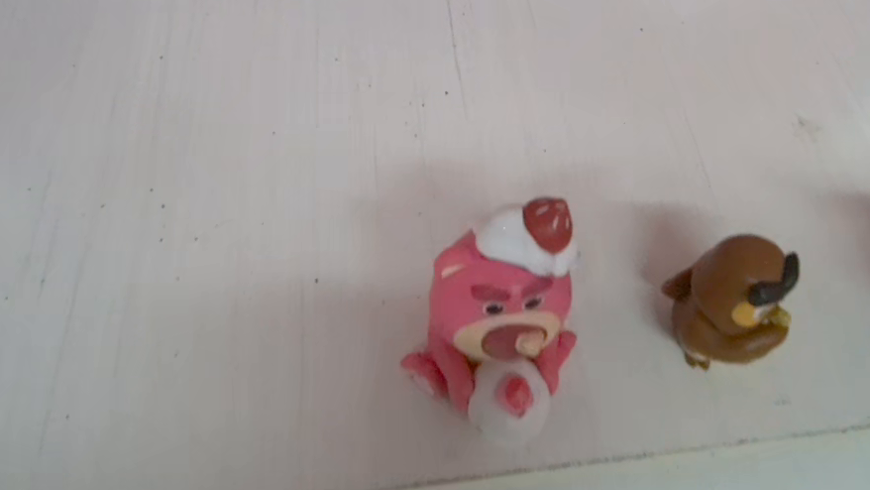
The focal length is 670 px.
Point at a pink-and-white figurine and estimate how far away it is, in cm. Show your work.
Position in the image: (497, 349)
Edge pixels: (467, 417), (539, 199)
Apparent size = sqrt((539 - 467)^2 + (417 - 199)^2) = 230 px
Real size: about 5.9 cm
Distance = focal length * real size / apparent size = 670 * 5.9 / 230 = 17.2 cm
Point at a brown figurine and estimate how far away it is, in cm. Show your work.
Position in the image: (728, 316)
Edge pixels: (722, 241), (751, 360)
Apparent size = sqrt((751 - 722)^2 + (360 - 241)^2) = 122 px
Real size: about 3.3 cm
Distance = focal length * real size / apparent size = 670 * 3.3 / 122 = 18.1 cm
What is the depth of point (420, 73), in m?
0.263
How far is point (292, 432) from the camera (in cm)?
18.6
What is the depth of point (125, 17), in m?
0.260
